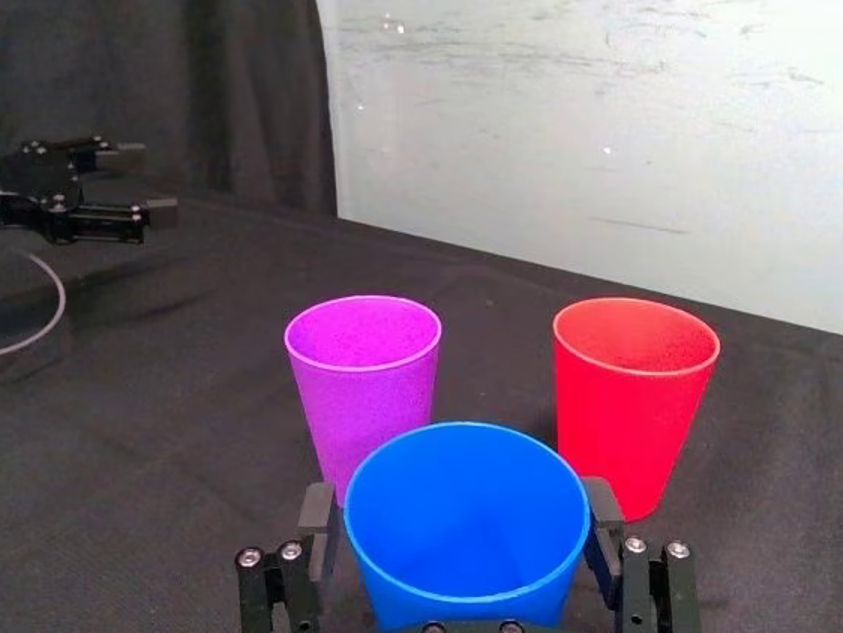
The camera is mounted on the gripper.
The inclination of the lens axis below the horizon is 27°.
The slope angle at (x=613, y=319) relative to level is 86°.
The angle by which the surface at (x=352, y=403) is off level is 84°.
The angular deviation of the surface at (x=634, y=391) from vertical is 8°.
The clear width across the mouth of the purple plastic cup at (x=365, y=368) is 60 millimetres.
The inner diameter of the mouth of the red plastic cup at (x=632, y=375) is 62 millimetres.
